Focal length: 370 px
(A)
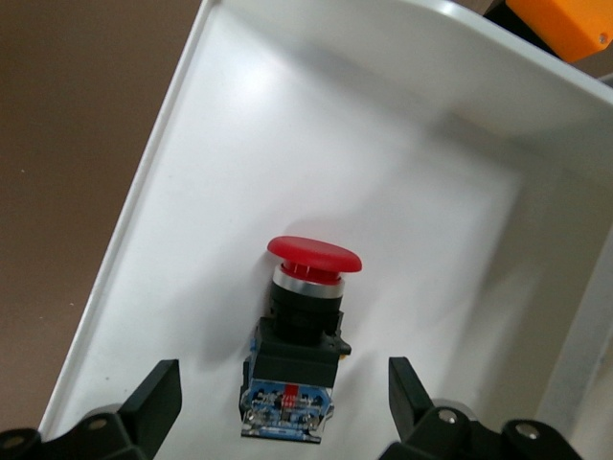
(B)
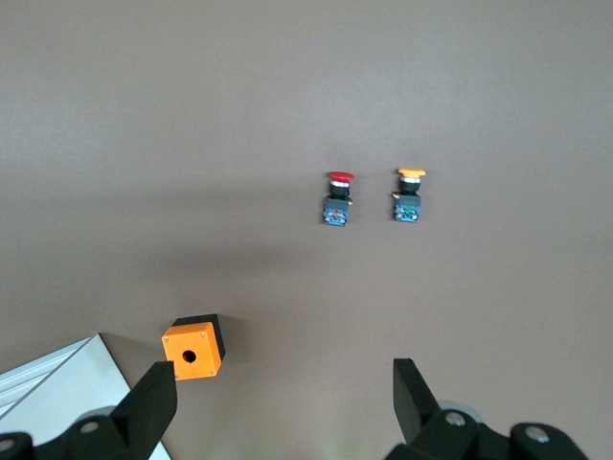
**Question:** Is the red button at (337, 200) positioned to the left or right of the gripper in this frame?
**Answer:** Right

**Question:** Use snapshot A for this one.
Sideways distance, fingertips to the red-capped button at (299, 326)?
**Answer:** 0.7 cm to the right

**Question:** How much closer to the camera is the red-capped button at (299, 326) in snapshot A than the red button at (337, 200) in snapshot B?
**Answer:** 40.3 cm

